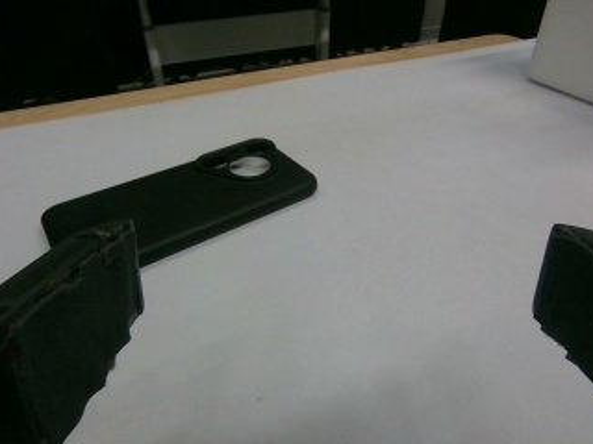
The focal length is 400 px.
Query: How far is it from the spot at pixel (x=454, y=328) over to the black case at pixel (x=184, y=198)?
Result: About 0.172 m
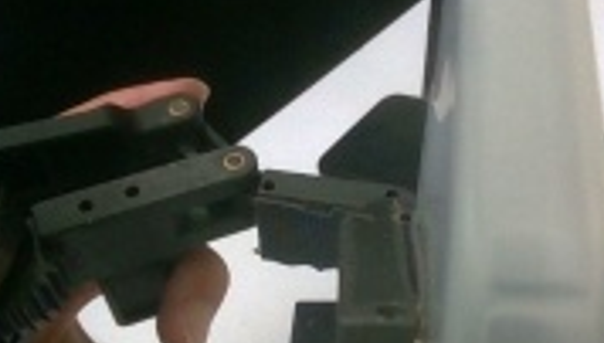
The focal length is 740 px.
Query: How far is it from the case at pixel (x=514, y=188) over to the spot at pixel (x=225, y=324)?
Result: About 0.350 m
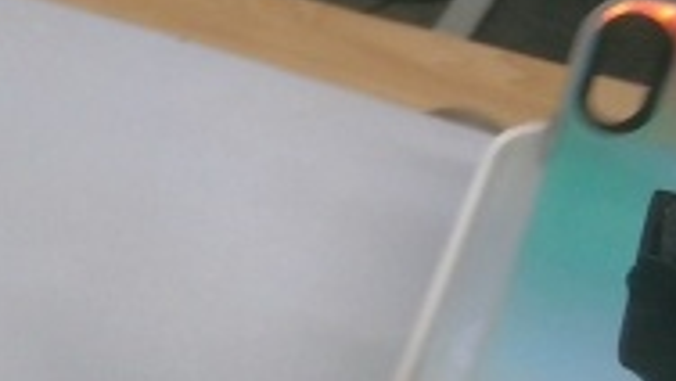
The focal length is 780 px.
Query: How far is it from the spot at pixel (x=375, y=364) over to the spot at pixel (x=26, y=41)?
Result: About 0.257 m
